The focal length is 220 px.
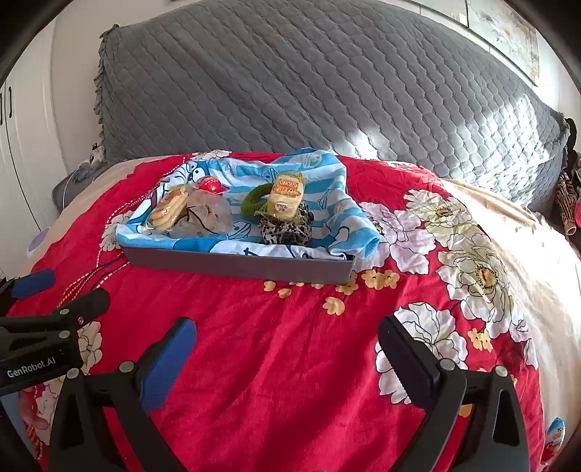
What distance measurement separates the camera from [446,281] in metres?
0.220

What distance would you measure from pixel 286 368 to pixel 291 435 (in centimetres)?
5.8

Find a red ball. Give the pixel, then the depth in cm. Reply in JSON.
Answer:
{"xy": [210, 184], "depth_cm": 31.5}

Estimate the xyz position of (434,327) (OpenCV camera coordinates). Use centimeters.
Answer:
(14.6, 7.4, 18.2)

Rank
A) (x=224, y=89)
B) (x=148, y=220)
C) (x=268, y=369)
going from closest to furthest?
1. (x=268, y=369)
2. (x=148, y=220)
3. (x=224, y=89)

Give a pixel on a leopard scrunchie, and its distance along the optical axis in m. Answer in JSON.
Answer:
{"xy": [286, 226], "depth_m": 0.246}

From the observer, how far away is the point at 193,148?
0.561m

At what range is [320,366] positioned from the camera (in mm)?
168

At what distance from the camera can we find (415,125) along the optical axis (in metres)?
0.480

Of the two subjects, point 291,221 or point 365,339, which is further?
point 291,221

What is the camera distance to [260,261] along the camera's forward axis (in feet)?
0.733

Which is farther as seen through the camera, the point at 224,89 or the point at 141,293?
the point at 224,89

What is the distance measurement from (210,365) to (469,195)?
659 millimetres

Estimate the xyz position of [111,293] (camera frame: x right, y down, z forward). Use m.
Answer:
(-0.230, 0.051, 0.217)

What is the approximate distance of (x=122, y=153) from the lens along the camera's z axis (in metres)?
0.553

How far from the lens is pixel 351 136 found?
52.4cm

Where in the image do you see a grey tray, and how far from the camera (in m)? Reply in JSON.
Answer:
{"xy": [236, 264], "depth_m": 0.230}

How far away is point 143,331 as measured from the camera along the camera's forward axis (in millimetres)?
188

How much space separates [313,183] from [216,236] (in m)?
0.179

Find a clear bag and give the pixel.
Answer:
(204, 217)

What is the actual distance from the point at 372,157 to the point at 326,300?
19.49 inches
